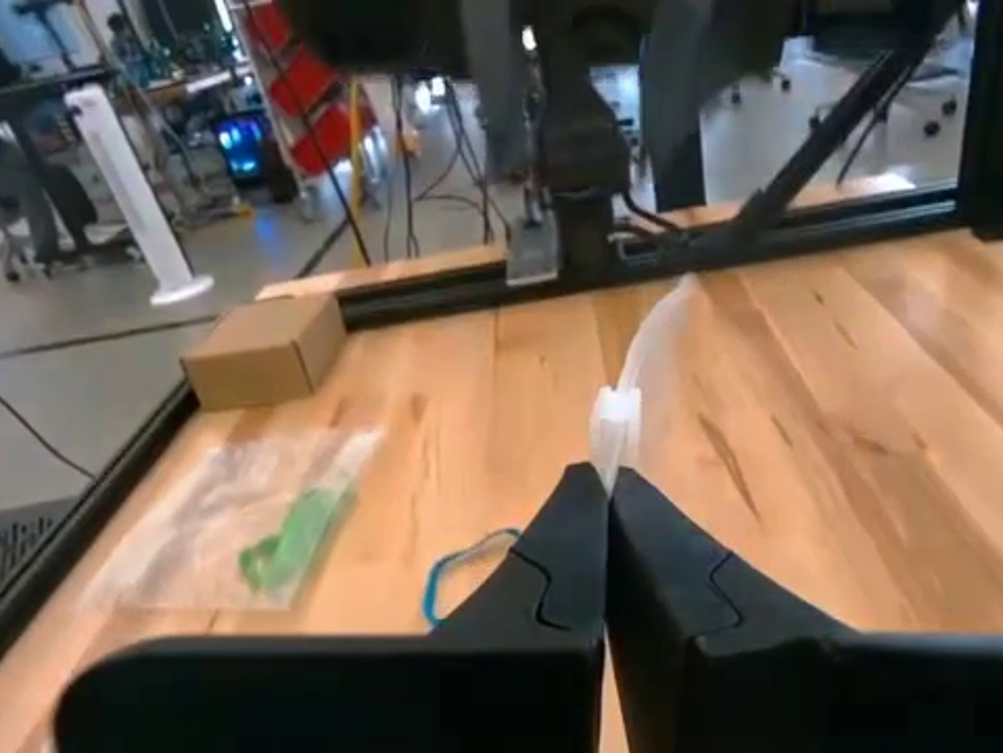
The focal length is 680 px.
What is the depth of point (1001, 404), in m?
0.404
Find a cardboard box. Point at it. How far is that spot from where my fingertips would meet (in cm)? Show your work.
Where the fingertips would meet: at (607, 501), depth: about 11.0 cm
Cardboard box: at (262, 358), depth: about 56.1 cm
Forward = object depth - fingertip depth = 56.1 - 11.0 = 45.1 cm
Right of the fingertips: about -24.4 cm
Down from the fingertips: about -3.9 cm
Distance = sqrt(forward^2 + right^2 + down^2) = sqrt(45.1^2 + (-24.4)^2 + (-3.9)^2) = 51.4 cm
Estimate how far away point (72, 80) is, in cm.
334.8
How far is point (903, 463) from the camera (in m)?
0.379
